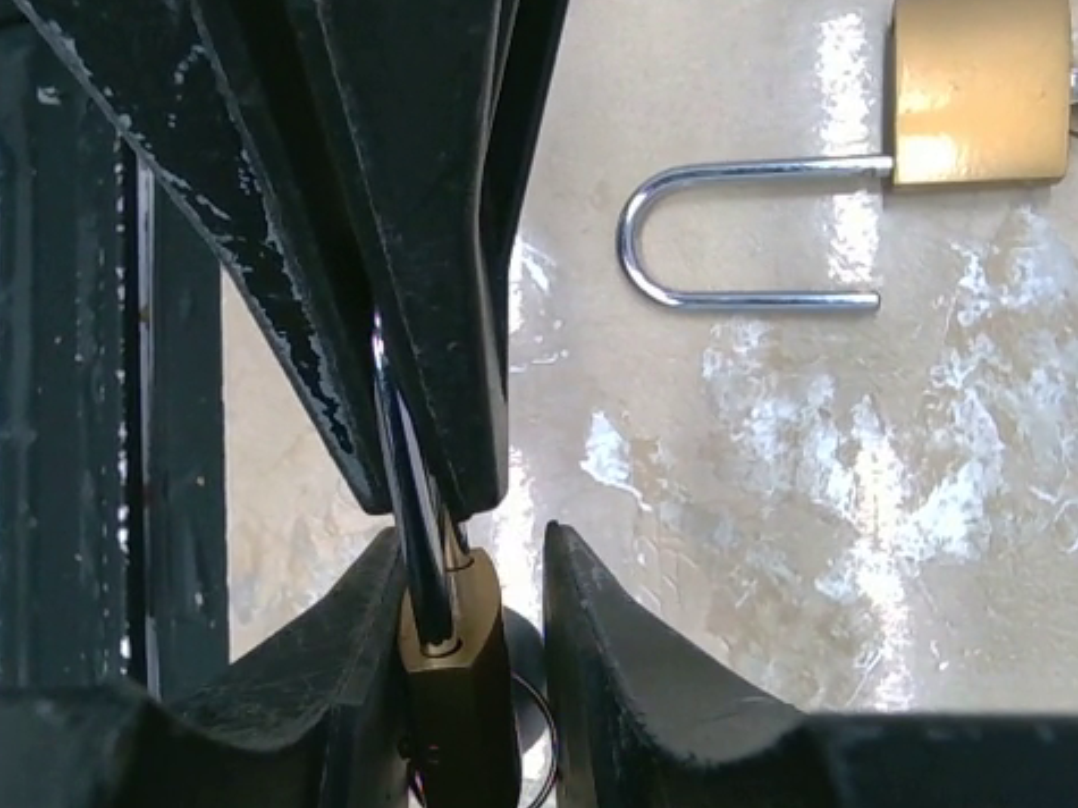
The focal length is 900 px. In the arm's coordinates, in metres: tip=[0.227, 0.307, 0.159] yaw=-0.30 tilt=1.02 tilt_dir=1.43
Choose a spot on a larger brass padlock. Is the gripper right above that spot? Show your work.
Larger brass padlock: pixel (974, 87)
Spot straight below the gripper: (602, 544)
Gap right in the image: about 0.110 m
Gap up in the image: about 0.127 m
Image right, in the arm's axes = (cos(yaw), sin(yaw)) = (cos(-0.30), sin(-0.30)) = (0.955, -0.296)
Image up, in the arm's axes = (-sin(yaw), cos(yaw)) = (0.296, 0.955)
Move = gap right * image right + gap up * image up = 0.110 * (0.955, -0.296) + 0.127 * (0.296, 0.955) = (0.143, 0.089) m
Target = tip + move = (0.227, 0.307) + (0.143, 0.089) = (0.370, 0.396) m
Length of the move = sqrt(0.143^2 + 0.089^2) = 0.168 m
Lined up (within 0.02 m)? 0.168 >= 0.02, so no
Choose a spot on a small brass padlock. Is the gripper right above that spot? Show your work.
Small brass padlock: pixel (455, 731)
Spot straight below the gripper: (602, 544)
Gap right in the image: about 0.010 m, after correcting for the viewing angle (in raw pixels, the point is left of the landing spot)
Gap up in the image: about -0.021 m
Image right, in the arm's axes = (cos(yaw), sin(yaw)) = (cos(-0.30), sin(-0.30)) = (0.955, -0.296)
Image up, in the arm's axes = (-sin(yaw), cos(yaw)) = (0.296, 0.955)
Move = gap right * image right + gap up * image up = 0.010 * (0.955, -0.296) + (-0.021) * (0.296, 0.955) = (0.003, -0.023) m
Target = tip + move = (0.227, 0.307) + (0.003, -0.023) = (0.230, 0.284) m
Length of the move = sqrt(0.003^2 + (-0.023)^2) = 0.023 m
Lined up (within 0.02 m)? 0.023 >= 0.02, so no
